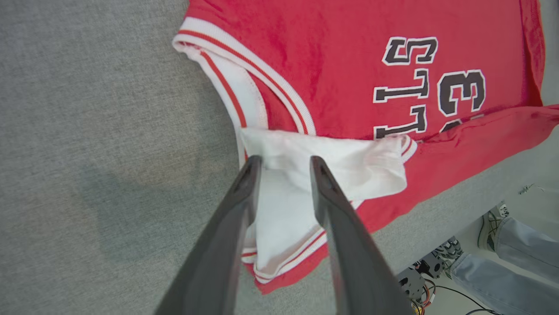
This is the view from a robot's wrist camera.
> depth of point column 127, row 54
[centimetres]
12.1 cm.
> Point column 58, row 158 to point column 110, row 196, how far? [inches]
1.4 in.
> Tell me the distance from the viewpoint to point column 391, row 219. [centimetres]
20.2 cm.
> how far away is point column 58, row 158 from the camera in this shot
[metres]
0.116 m.
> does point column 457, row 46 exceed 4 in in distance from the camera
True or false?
True.
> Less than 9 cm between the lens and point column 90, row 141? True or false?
False.
